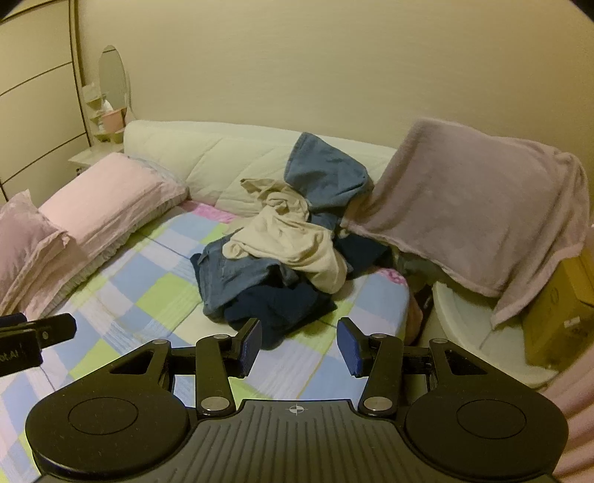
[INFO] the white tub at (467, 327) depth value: 55 cm.
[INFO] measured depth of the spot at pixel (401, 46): 57 cm.
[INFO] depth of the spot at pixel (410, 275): 72 cm.
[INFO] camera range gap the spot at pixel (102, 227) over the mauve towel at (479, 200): 25 cm.
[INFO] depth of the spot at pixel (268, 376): 52 cm.
